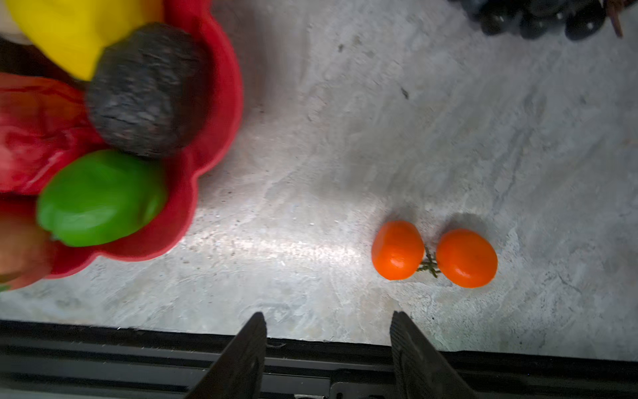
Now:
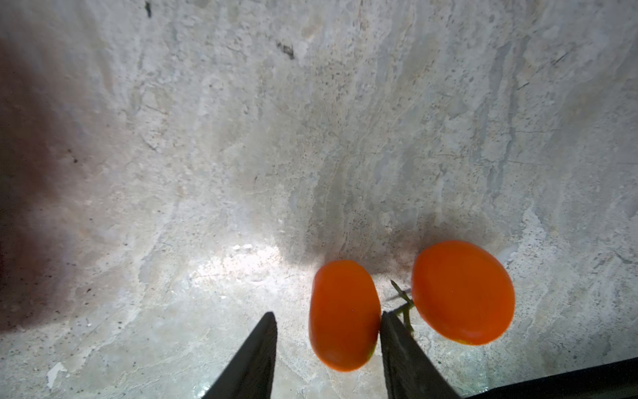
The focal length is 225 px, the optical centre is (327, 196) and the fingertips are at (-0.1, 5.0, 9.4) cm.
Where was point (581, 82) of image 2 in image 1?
[556, 163]
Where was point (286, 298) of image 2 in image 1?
[350, 239]
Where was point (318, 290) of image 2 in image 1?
[384, 233]
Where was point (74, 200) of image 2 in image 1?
[249, 134]
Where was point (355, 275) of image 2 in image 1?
[410, 229]
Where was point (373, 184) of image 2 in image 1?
[428, 183]
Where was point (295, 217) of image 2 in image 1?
[376, 187]
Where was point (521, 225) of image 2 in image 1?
[506, 237]
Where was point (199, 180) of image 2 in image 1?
[329, 147]
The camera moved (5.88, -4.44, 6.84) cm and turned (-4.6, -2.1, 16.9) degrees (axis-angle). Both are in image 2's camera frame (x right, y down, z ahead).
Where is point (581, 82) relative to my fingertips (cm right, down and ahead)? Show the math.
Match in image 1: (556, 163)
Lens distortion: small
With the camera's turn undone = (556, 163) rotated by (4.6, 2.1, -16.9) degrees = (556, 72)
Parallax in x = 556 - 581 = -25 px
Pixels from centre = 556 - 327 = 229 px
Depth = (focal length · move right - pixels from centre · move ahead) / parallax = (225 · 5.88 - 229 · 6.84) / (-25) = (1323 - 1566.36) / (-25) = -243.36 / (-25) = 9.7 cm
Right of the camera ≈ 11.0 cm
Down from the camera ≈ -4.7 cm
From the fingertips = (right, down, depth) - fingertips = (11.0, -4.7, 9.7) - (-0.1, 5.0, 9.4) = (11.1, -9.7, 0.3) cm
Between the fingers? no
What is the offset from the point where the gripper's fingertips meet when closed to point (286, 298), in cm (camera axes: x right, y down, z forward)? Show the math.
Match in image 1: (350, 239)
Lens distortion: small
With the camera's turn undone = (350, 239) rotated by (4.6, 2.1, -16.9) degrees = (367, 211)
Parallax in y = 211 - 298 = -87 px
Pixels from centre = 211 - 196 = 15 px
Depth = (focal length · move down - pixels from centre · move ahead) / parallax = (225 · (-4.44) - 15 · 6.84) / (-87) = (-999 - 102.6) / (-87) = -1101.6 / (-87) = 12.7 cm
Right of the camera ≈ -2.3 cm
Down from the camera ≈ 5.4 cm
From the fingertips = (right, down, depth) - fingertips = (-2.3, 5.4, 12.7) - (-0.1, 5.0, 9.4) = (-2.2, 0.4, 3.3) cm
Between the fingers? no
